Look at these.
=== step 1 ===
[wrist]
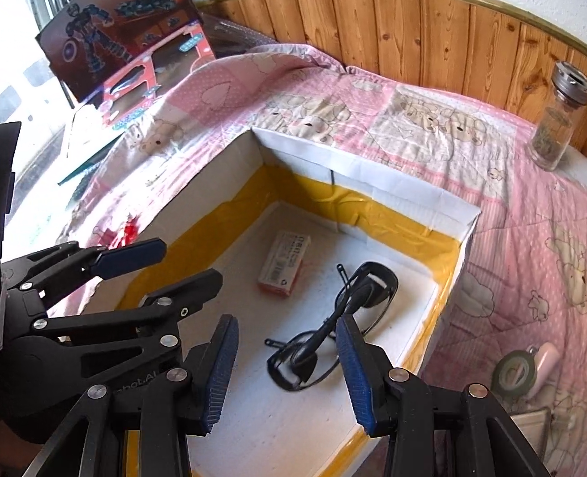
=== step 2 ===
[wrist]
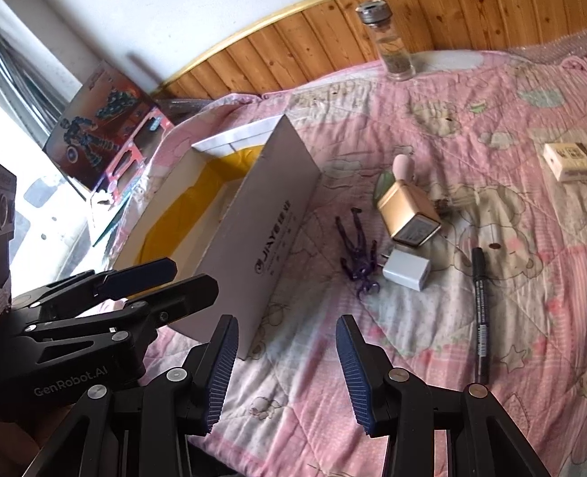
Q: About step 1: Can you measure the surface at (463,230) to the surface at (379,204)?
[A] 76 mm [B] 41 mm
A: A
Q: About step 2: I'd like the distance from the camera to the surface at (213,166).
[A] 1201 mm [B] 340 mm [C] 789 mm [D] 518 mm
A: D
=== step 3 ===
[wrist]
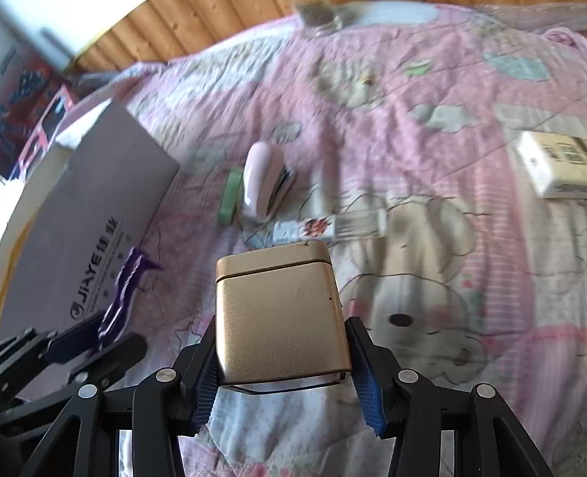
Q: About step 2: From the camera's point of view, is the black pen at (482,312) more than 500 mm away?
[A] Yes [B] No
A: B
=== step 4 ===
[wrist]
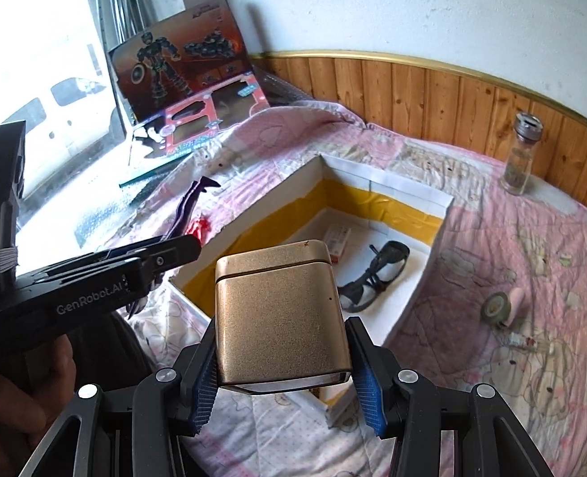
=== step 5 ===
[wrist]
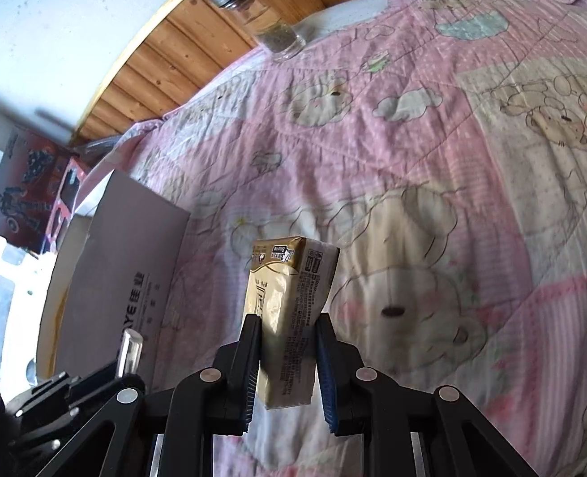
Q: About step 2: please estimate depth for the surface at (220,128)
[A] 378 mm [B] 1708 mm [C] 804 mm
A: C
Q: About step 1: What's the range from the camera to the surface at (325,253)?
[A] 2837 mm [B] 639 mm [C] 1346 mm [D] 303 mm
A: D
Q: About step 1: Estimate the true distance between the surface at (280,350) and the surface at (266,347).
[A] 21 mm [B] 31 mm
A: A
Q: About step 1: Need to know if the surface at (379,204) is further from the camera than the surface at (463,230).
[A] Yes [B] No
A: A
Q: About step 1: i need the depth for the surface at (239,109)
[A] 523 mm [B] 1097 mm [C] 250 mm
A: A
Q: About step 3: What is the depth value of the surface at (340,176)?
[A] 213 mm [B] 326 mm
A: A
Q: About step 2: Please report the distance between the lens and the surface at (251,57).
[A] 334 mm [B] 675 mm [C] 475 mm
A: B
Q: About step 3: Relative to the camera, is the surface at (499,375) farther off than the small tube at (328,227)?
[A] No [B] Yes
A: A
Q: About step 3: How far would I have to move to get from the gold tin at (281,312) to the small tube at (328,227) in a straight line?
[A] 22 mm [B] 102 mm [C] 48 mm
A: B
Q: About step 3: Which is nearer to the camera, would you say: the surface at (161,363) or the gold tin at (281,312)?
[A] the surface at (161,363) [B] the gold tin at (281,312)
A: B
